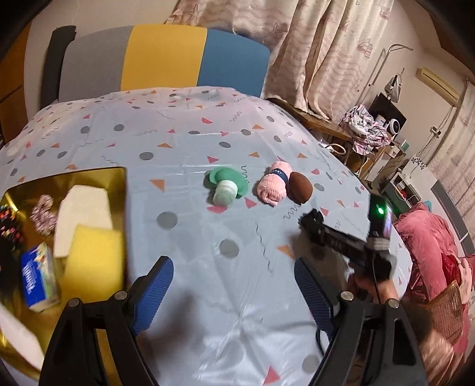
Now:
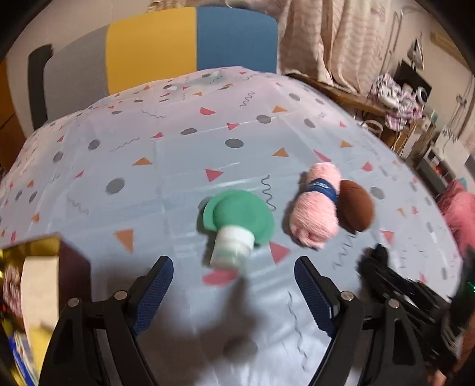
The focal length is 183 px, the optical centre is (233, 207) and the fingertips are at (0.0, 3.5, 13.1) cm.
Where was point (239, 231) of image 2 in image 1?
[231, 182]
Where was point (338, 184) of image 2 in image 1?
[289, 173]
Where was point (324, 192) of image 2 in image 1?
[279, 175]
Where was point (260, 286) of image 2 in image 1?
[239, 217]
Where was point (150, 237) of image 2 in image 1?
[175, 184]
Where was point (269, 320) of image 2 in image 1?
[245, 235]
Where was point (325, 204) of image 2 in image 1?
[279, 179]
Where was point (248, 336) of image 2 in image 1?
[233, 242]
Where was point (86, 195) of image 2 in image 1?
[122, 158]
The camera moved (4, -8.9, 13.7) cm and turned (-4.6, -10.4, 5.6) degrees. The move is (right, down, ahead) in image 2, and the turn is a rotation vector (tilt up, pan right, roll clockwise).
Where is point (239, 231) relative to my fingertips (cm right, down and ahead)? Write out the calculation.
Same point in image 1: (231, 182)
Lens distortion: small
Without the rotation = (231, 182) rotated by (4.6, 10.4, -5.6) degrees = (261, 165)
Disparity in y = 165 - 231 = -66 px
Pixels from centre = 165 - 207 = -42 px
Depth = (focal length · move down - pixels from centre · move ahead) / disparity = (183 · (-8.9) - (-42) · 13.7) / (-66) = (-1628.7 - (-575.4)) / (-66) = -1053.3 / (-66) = 16.0 cm
Right of the camera = (x - centre x) · depth / focal length = (239 - 233) · 16.0 / 183 = 0.5 cm
Down from the camera = (y - centre y) · depth / focal length = (231 - 207) · 16.0 / 183 = 2.1 cm
From the fingertips = (right, down, depth) - fingertips = (0.5, 2.1, 16.0) - (0.0, 3.5, 13.1) = (0.5, -1.4, 2.9) cm
Between the fingers? no
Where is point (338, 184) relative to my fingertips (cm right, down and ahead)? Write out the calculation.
Same point in image 1: (289, 173)
Lens distortion: noticeable, but triangulation still works here
Without the rotation = (289, 173) rotated by (4.6, 10.4, -5.6) degrees = (325, 147)
Disparity in y = 147 - 184 = -37 px
Pixels from centre = 147 - 207 = -60 px
Depth = (focal length · move down - pixels from centre · move ahead) / disparity = (183 · (-8.9) - (-60) · 13.7) / (-37) = (-1628.7 - (-822)) / (-37) = -806.7 / (-37) = 21.8 cm
Right of the camera ≈ 14.4 cm
Down from the camera ≈ -3.1 cm
From the fingertips = (right, down, depth) - fingertips = (14.4, -3.1, 21.8) - (0.0, 3.5, 13.1) = (14.4, -6.6, 8.7) cm
Between the fingers? no
